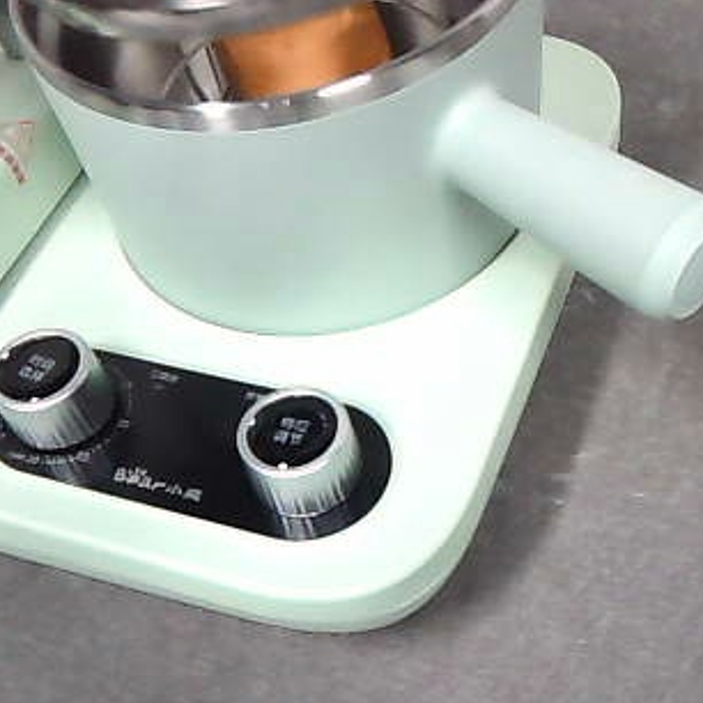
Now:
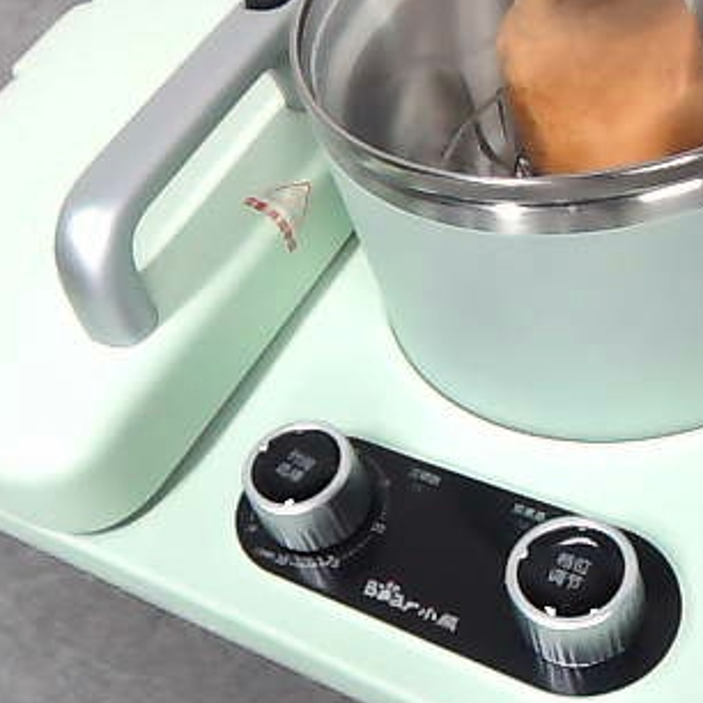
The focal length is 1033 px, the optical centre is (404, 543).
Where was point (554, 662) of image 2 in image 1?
[288, 515]
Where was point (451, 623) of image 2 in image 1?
[196, 495]
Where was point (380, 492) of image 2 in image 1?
[123, 394]
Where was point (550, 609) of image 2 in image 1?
[278, 465]
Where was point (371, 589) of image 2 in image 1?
[120, 475]
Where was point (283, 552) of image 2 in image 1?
[34, 452]
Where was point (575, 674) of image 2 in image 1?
[306, 523]
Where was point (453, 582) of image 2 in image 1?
[195, 460]
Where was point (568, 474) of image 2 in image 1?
[289, 363]
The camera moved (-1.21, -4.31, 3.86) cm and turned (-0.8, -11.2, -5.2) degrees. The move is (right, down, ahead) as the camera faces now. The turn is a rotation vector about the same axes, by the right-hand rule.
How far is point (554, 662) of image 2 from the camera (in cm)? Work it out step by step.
Match in image 1: (288, 515)
Lens distortion: small
Without the rotation = (288, 515) rotated by (0.8, 11.2, 5.2) degrees = (494, 499)
Disparity in y = 499 − 662 = -163 px
Pixels from centre = 499 − 543 = -44 px
Depth = (focal length × move down − pixels from centre × move ahead) / disparity = (1033 × (-4.31) − (-44) × 3.86) / (-163) = (-4452.23 − (-169.84)) / (-163) = -4282.39 / (-163) = 26.3 cm
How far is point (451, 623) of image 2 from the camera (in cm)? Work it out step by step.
Match in image 1: (196, 495)
Lens distortion: small
Without the rotation = (196, 495) rotated by (0.8, 11.2, 5.2) degrees = (406, 472)
Disparity in y = 472 − 623 = -151 px
Pixels from centre = 472 − 543 = -71 px
Depth = (focal length × move down − pixels from centre × move ahead) / disparity = (1033 × (-4.31) − (-71) × 3.86) / (-151) = (-4452.23 − (-274.06)) / (-151) = -4178.17 / (-151) = 27.7 cm
